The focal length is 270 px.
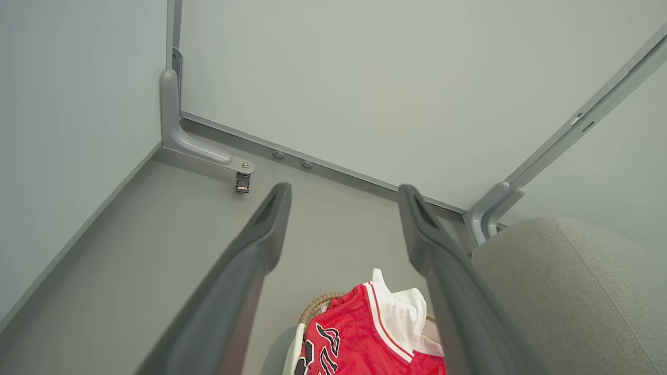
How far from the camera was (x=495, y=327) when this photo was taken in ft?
0.189

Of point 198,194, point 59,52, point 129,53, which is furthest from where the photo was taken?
point 198,194

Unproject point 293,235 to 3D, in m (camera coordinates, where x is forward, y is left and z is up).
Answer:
(0.659, 0.095, -0.116)

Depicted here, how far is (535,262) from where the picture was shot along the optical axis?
52.9 cm

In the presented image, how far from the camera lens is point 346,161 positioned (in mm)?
777

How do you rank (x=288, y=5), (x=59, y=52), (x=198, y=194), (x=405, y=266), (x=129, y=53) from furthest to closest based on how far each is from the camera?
(x=405, y=266) > (x=198, y=194) > (x=288, y=5) > (x=129, y=53) > (x=59, y=52)

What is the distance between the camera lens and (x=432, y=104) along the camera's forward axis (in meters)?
0.647

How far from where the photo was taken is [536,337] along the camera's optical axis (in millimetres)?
479

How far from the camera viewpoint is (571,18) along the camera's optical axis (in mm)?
505

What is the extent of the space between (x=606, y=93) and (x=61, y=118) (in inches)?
41.55

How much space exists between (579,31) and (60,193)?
959 mm

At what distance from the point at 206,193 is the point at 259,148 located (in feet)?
0.768

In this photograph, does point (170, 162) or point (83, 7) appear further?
point (170, 162)

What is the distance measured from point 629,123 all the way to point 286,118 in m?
0.908

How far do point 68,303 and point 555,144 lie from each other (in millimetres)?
1124

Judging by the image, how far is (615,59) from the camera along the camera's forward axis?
1.829ft

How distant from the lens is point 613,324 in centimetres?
40.0

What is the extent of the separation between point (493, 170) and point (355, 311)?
0.612 metres

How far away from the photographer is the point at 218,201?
2.118 feet

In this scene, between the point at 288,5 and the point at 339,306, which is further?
the point at 288,5

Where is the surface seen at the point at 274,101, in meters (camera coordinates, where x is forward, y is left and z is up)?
(0.657, 0.144, 0.212)

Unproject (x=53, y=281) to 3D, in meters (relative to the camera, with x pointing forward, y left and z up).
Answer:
(0.421, 0.455, -0.155)

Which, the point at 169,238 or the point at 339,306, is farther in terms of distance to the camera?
the point at 169,238
